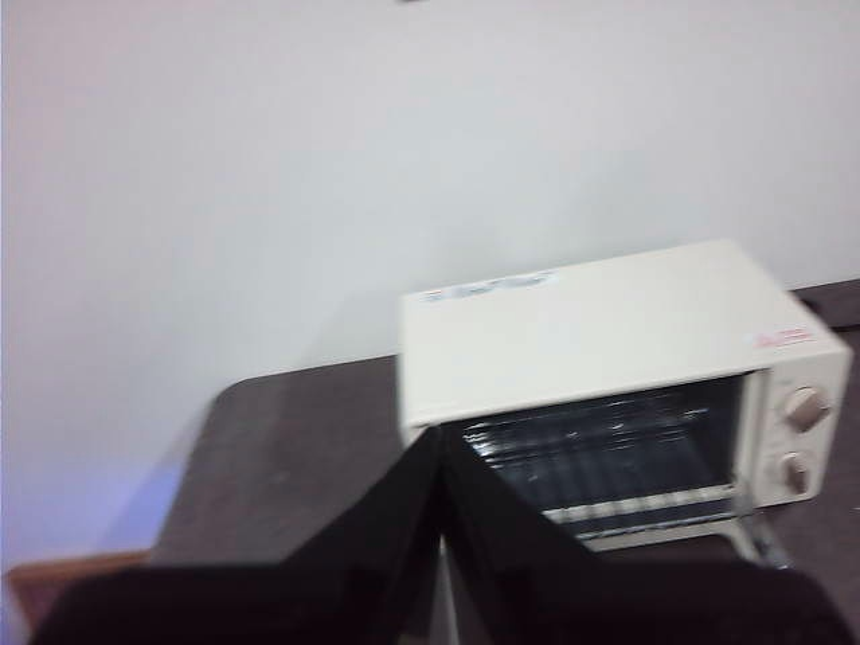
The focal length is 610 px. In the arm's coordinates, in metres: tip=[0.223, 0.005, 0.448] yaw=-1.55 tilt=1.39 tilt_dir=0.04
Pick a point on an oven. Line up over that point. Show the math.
Oven: at (618, 378)
Where the gripper would land: below the image
Gap right in the image ≈ 0.112 m
Gap up in the image ≈ 0.310 m
Image right, in the arm's axes = (cos(yaw), sin(yaw)) = (cos(-1.55), sin(-1.55)) = (0.021, -1.000)
Image up, in the arm's axes = (-sin(yaw), cos(yaw)) = (1.000, 0.021)
Move = gap right * image right + gap up * image up = 0.112 * (0.021, -1.000) + 0.310 * (1.000, 0.021) = (0.312, -0.105) m
Goal = tip + move = (0.223, 0.005) + (0.312, -0.105) = (0.535, -0.100) m
Length of the move = sqrt(0.312^2 + (-0.105)^2) = 0.329 m
Lined up before moving (within 0.02 m)? 0.329 >= 0.02, so no
